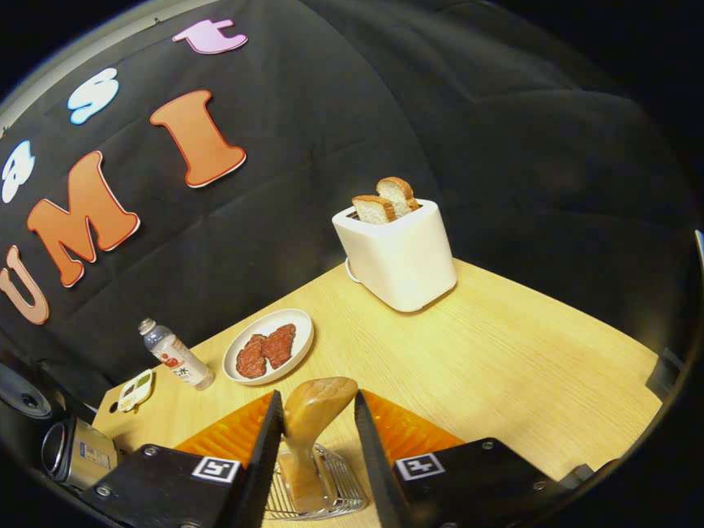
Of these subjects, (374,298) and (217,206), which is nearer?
(374,298)

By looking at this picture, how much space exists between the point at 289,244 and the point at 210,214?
0.206m

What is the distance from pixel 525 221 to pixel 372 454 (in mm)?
667

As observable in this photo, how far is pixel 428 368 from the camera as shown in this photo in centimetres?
26.5

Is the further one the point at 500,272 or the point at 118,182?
the point at 500,272

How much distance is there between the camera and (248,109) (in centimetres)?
47.3

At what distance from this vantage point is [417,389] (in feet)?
0.803

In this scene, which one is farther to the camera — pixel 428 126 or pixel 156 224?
pixel 428 126

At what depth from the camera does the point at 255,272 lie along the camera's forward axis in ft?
1.955

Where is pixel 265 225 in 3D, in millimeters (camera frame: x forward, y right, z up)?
(573, -198, 105)

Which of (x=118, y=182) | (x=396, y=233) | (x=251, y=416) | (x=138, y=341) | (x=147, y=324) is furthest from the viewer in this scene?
(x=138, y=341)

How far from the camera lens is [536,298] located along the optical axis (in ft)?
0.900

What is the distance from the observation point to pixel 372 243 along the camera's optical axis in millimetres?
316

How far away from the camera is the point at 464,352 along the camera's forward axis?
10.34 inches

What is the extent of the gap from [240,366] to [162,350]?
146 millimetres

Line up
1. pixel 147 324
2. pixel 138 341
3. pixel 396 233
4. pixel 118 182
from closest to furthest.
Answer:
pixel 396 233
pixel 147 324
pixel 118 182
pixel 138 341

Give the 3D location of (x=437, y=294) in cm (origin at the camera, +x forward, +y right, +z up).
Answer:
(35.2, 12.2, -4.8)

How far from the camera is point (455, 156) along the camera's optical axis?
0.586 metres

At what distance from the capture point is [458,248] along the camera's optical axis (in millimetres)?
752

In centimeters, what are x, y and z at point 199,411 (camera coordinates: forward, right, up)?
(32.5, -25.8, -29.4)

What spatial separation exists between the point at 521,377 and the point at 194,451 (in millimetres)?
273

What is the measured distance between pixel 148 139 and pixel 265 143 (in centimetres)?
29.5

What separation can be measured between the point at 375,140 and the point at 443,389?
0.636 m
